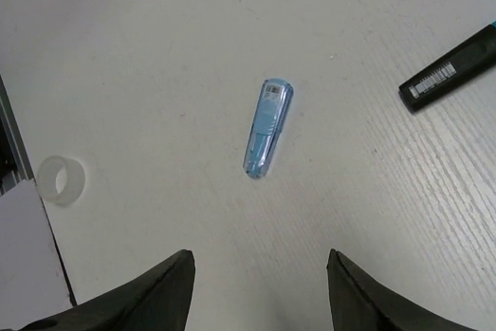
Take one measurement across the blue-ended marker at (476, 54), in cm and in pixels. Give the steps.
Physical span: about 2.6 cm
Endpoints: (467, 39), (486, 70)
Span in the image = sqrt((486 - 467)^2 + (70 - 39)^2) = 36 px
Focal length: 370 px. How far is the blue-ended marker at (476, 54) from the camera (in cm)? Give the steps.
Depth = focal length * physical span / span in the image = 370 * 2.6 / 36 = 26.7 cm
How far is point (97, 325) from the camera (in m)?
0.074
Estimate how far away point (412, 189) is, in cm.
28.5
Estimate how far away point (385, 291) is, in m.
0.102
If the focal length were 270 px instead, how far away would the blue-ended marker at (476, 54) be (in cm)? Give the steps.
Depth = focal length * physical span / span in the image = 270 * 2.6 / 36 = 19.5 cm
